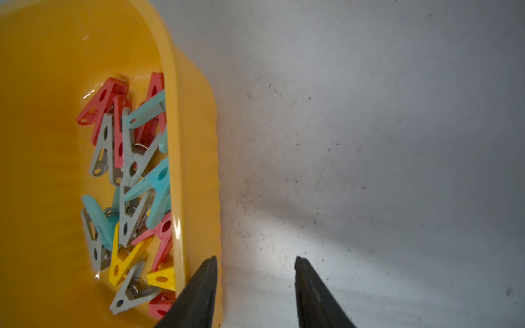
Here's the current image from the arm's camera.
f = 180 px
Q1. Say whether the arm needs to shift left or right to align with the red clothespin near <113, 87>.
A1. Left

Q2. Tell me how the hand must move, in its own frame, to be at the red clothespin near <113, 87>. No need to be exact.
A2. Left by 12 cm, then up by 7 cm, then forward by 10 cm

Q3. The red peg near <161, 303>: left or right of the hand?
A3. Left

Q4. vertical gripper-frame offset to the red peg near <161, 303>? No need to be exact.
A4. Down by 8 cm

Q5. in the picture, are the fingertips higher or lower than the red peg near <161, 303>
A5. Higher

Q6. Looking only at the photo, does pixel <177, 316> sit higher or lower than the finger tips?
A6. Lower

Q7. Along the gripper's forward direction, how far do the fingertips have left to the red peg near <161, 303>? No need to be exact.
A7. 3 cm

